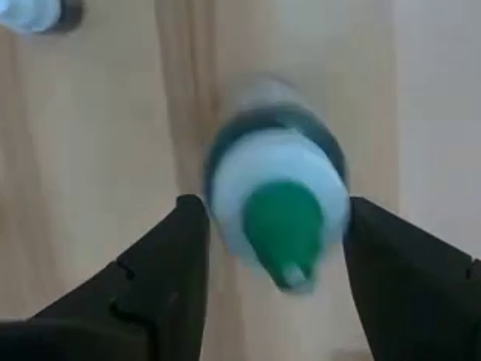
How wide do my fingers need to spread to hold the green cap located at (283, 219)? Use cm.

About 1.4 cm.

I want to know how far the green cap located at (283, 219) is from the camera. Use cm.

About 9.0 cm.

